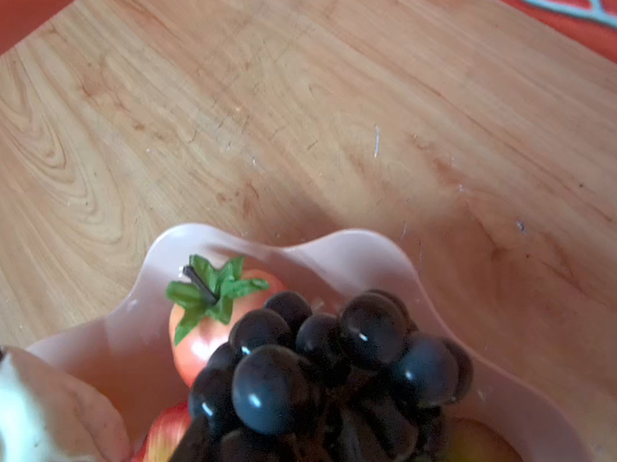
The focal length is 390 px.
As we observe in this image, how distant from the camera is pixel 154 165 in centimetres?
29.2

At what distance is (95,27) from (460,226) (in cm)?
36.6

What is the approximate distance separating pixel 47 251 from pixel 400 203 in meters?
0.256

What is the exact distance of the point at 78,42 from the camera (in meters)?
0.350

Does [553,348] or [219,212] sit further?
[219,212]

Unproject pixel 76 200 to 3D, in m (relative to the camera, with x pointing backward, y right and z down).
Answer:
(-0.289, -0.181, -0.022)

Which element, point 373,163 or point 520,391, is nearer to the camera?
point 520,391

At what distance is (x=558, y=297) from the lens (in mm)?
231

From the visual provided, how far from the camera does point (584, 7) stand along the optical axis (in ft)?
0.904

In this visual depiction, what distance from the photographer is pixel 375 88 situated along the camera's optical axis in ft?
0.964

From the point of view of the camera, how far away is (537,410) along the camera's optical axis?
0.158 meters

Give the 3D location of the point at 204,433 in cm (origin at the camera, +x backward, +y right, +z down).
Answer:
(-8.7, -2.3, 4.1)

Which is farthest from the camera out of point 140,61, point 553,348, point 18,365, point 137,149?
point 140,61

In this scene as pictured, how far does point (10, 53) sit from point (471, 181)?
43.2cm

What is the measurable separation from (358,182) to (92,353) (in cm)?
18.6

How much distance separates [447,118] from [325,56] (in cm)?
10.6

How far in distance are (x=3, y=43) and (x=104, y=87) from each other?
175mm

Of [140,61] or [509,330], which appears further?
[140,61]

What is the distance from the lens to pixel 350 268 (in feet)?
0.631

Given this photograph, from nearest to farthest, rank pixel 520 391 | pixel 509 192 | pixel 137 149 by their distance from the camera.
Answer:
pixel 520 391, pixel 509 192, pixel 137 149

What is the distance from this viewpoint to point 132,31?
13.62 inches

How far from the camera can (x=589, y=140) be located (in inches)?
10.29

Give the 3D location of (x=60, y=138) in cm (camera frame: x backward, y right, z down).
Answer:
(-31.3, -21.2, -7.4)
